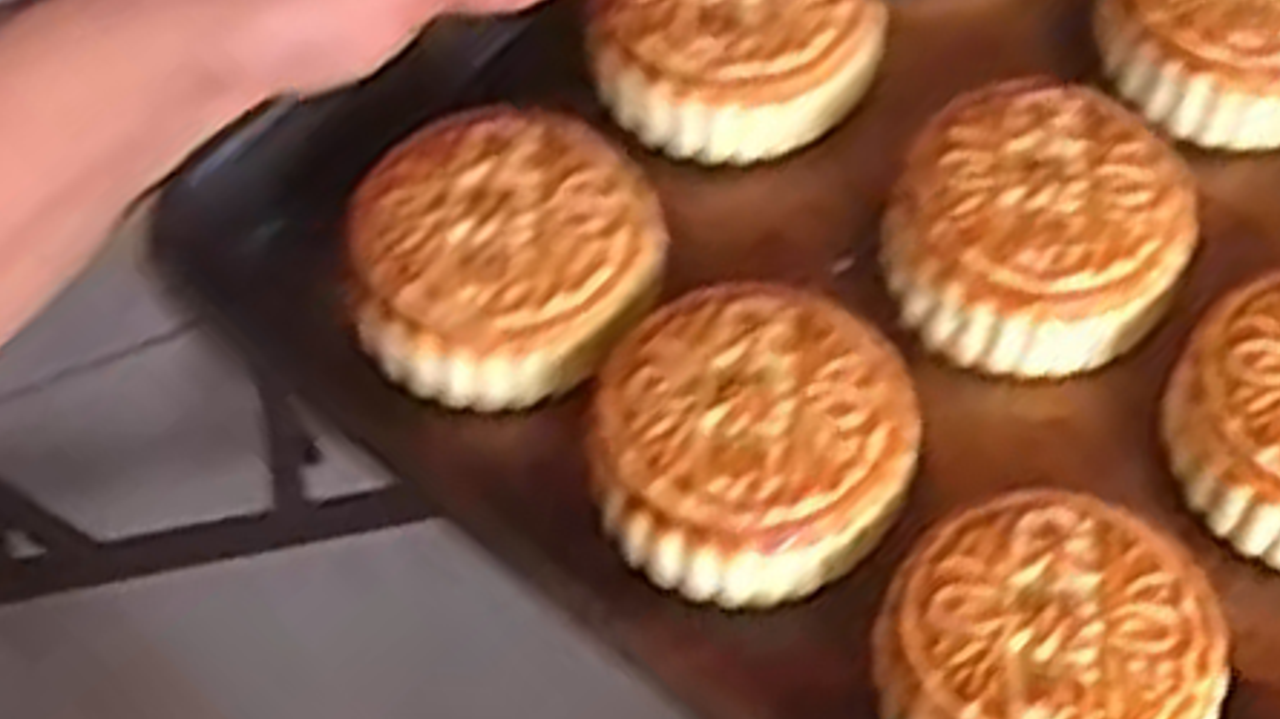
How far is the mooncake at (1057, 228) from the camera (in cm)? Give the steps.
Edge pixels: (880, 228), (1198, 228)
True size ~ 8.0 cm
Size in pixels = 1198 - 880 = 318 px
Focal length ~ 1840 px
Depth = focal length * true size / size in pixels = 1840 * 8.0 / 318 = 46.3 cm
